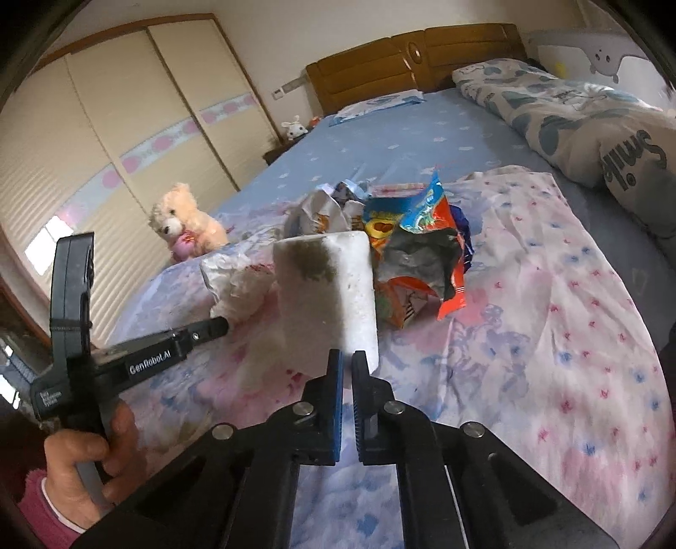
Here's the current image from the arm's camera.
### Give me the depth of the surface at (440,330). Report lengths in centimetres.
15.6 cm.

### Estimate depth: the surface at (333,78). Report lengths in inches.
62.7 in.

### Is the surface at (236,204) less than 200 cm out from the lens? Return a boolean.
True

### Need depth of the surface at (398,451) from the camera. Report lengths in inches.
2.5 in.

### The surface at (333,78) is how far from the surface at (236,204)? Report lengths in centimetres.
159.7 cm.

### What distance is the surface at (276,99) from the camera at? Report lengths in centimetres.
188.1 cm.

